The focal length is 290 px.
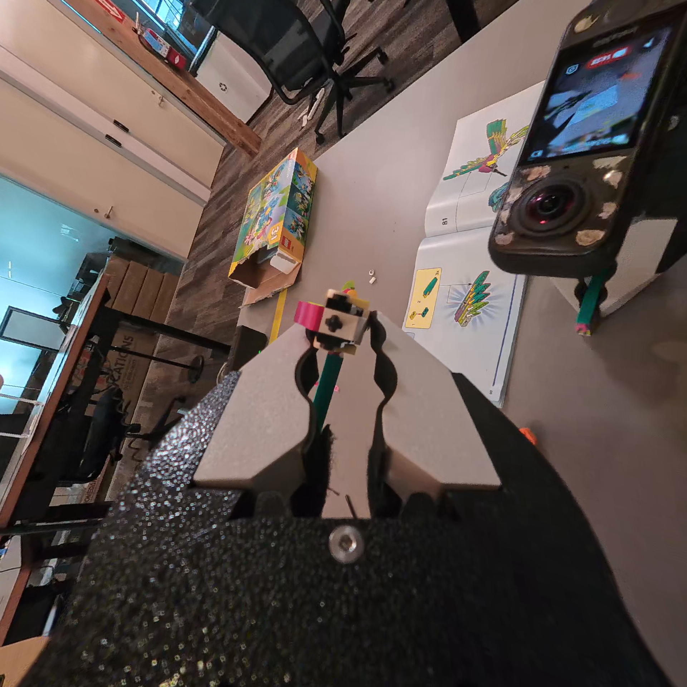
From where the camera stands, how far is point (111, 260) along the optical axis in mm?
3294

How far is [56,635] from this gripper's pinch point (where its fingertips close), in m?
0.13

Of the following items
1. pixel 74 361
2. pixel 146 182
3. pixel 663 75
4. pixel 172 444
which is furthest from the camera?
pixel 146 182

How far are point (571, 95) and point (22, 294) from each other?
4060 mm

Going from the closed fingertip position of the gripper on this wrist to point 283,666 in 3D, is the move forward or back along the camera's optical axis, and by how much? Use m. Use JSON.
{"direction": "back", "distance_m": 0.114}

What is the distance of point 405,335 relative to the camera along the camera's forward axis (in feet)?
0.37

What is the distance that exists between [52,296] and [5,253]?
1.570ft

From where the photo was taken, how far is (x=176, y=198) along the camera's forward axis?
3864 mm

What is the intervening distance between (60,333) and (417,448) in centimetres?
257.9

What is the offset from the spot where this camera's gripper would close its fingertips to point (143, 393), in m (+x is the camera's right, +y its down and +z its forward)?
(-2.313, 0.596, 3.177)

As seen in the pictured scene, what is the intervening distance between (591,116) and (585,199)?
0.03 m

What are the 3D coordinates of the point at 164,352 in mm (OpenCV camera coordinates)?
(-2061, 109, 3311)

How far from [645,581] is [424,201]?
1.399ft

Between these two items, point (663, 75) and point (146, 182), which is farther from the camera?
point (146, 182)

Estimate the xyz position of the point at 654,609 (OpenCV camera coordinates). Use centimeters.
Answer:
(18.9, 16.2, 17.5)

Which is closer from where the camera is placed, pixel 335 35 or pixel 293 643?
pixel 293 643

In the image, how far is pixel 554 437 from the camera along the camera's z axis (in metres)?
0.23

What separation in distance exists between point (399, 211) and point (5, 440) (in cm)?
269.8

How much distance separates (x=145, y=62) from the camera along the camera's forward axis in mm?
2559

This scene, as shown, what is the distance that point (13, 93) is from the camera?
282.5cm

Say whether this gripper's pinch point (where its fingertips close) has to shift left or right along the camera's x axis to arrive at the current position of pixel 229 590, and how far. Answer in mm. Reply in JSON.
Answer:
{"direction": "left", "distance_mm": 18}

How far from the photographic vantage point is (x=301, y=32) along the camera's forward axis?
5.032 feet

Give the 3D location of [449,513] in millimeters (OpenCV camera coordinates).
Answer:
(23, 36, 62)

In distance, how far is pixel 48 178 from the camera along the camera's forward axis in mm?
2951

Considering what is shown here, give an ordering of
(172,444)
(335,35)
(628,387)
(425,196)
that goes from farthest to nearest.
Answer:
(335,35) → (425,196) → (628,387) → (172,444)

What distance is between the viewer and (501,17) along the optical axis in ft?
1.37

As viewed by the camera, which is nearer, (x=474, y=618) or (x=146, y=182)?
(x=474, y=618)
